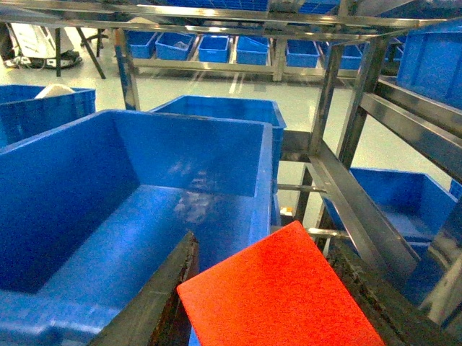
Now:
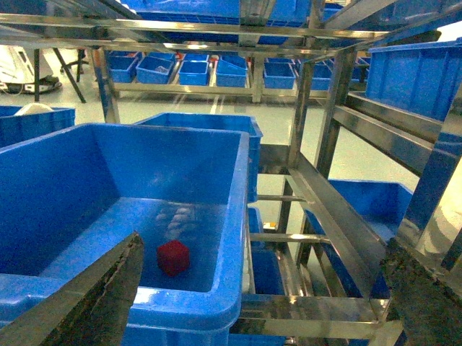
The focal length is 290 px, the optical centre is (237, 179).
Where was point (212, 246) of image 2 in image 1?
[233, 241]
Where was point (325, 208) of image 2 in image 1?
[347, 202]
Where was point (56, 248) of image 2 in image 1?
[79, 237]
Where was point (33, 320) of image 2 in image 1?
on the gripper
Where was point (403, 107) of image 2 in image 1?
[439, 96]
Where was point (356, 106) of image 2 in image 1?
[387, 94]
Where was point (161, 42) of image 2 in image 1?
[182, 24]
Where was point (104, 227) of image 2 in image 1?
[124, 217]
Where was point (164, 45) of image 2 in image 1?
[186, 27]
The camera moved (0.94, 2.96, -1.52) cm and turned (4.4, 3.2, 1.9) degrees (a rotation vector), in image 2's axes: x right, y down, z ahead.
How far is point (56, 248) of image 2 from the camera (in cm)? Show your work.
Same point in image 1: (79, 237)
Lens distortion: small
Without the rotation = (79, 237) rotated by (-4.4, -3.2, -1.9) degrees = (56, 269)
Disparity in y = 269 - 248 = 21 px
Pixels from centre = 269 - 179 = 90 px
Depth = (focal length × move down - pixels from centre × move ahead) / disparity = (290 × 2.96 - 90 × (-1.52)) / 21 = (858.4 - (-136.8)) / 21 = 995.2 / 21 = 47.4 cm
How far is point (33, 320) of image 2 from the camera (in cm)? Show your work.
Same point in image 1: it moves with the camera, so can't triangulate
Depth ≈ 6.3 cm
